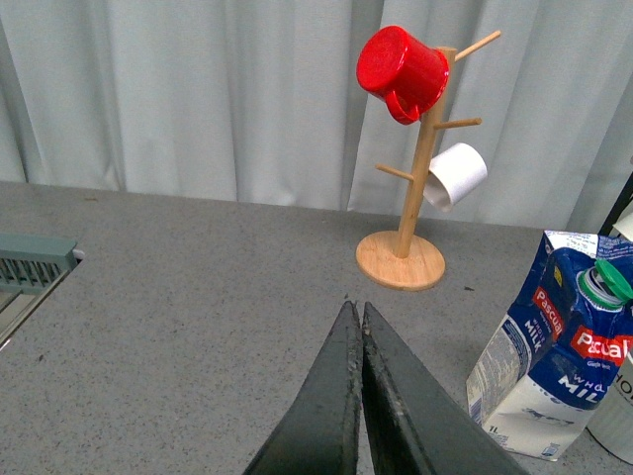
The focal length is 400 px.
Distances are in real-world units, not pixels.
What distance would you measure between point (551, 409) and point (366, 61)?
351mm

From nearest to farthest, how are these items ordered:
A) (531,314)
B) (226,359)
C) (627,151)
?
1. (531,314)
2. (226,359)
3. (627,151)

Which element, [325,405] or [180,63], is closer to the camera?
[325,405]

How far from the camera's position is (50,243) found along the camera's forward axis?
0.56m

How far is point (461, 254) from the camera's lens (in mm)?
614

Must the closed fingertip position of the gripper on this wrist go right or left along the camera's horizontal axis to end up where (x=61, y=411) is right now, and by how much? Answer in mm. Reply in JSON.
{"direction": "left", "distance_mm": 246}

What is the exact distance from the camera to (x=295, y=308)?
493mm

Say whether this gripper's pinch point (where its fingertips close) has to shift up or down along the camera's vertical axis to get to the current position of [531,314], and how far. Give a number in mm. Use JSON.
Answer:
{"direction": "down", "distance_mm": 40}

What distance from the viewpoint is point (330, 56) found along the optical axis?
56.0 cm

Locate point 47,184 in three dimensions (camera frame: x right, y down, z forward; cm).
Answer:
(-48.9, -10.8, 71.5)

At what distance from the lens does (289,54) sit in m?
0.56

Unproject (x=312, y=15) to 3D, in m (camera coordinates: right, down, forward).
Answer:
(-0.005, -0.311, 0.534)

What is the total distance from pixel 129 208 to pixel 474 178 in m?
0.54

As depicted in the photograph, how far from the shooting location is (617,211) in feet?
1.84

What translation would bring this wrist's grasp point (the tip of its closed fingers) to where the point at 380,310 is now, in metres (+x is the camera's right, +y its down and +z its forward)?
(0.071, 0.066, 0.400)

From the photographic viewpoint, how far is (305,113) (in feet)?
1.99

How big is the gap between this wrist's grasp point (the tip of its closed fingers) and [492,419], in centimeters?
30.5

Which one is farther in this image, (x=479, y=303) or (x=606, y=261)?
(x=479, y=303)

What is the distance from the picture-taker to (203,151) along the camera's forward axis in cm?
65.8

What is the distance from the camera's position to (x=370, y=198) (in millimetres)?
678

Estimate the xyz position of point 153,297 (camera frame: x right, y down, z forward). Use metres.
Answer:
(-0.204, 0.067, 0.495)

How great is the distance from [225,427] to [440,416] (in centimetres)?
34.4

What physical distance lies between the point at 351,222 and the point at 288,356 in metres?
0.30

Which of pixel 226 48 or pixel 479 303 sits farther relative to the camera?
pixel 226 48

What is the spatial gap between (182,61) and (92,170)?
267mm

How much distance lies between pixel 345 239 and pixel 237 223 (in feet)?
0.58

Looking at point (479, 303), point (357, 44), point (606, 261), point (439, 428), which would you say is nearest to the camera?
point (439, 428)
